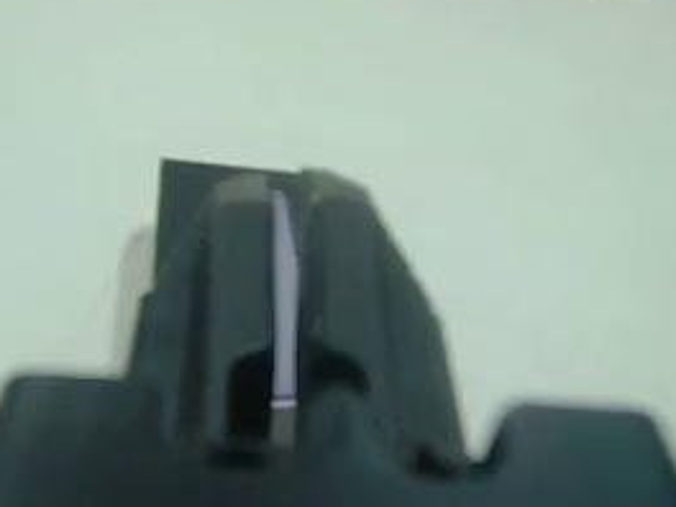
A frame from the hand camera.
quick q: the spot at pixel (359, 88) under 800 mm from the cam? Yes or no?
yes
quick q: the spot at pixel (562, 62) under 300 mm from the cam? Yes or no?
no
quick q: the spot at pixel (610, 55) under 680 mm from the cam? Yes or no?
yes
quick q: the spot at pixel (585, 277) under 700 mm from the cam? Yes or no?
yes
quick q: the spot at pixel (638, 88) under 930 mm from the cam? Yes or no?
yes
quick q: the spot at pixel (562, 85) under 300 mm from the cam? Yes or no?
no
